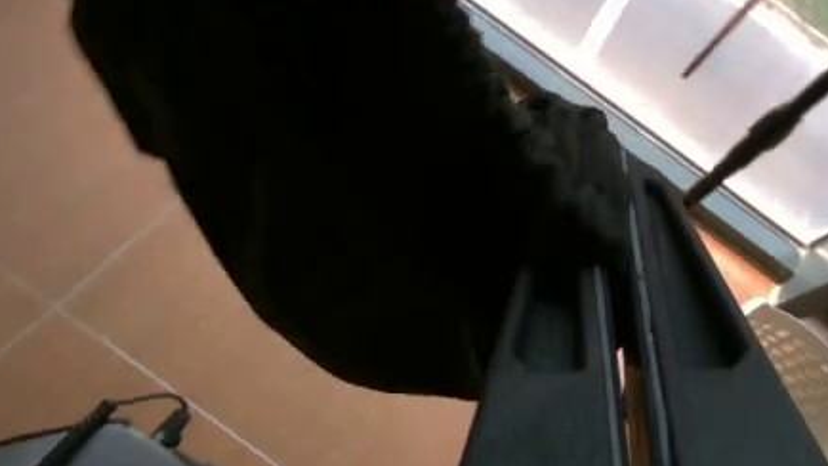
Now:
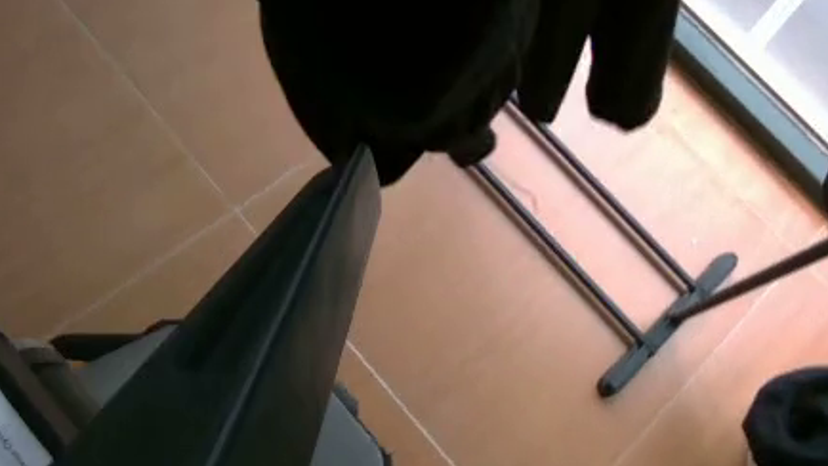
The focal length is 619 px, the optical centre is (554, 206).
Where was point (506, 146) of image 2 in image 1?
hidden
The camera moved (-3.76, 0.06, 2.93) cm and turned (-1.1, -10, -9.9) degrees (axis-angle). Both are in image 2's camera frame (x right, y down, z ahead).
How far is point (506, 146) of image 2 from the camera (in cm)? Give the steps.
In image 1: hidden, so can't triangulate
Depth ≈ 158.3 cm
